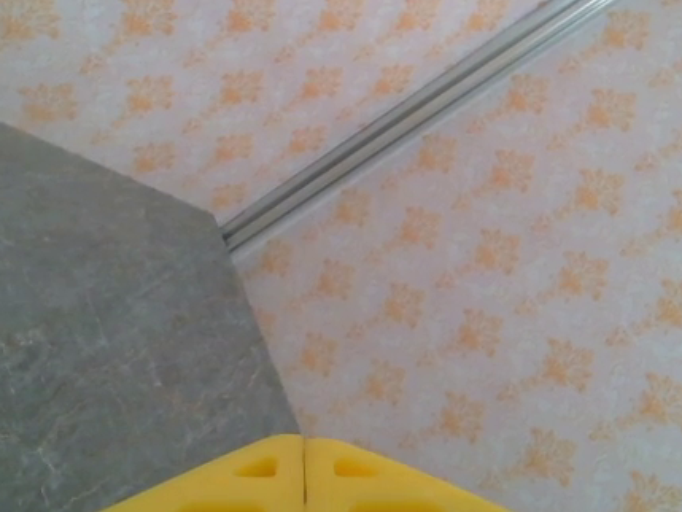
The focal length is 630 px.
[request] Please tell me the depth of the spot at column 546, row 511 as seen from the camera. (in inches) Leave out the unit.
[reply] 25.2
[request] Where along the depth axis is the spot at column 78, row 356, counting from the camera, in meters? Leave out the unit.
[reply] 0.460
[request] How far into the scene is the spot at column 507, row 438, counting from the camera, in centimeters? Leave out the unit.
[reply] 67.1
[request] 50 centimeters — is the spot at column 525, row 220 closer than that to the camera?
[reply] No.
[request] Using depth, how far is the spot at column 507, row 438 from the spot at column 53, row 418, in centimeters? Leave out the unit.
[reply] 45.8
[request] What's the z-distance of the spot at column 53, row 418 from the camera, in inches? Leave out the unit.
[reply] 16.1
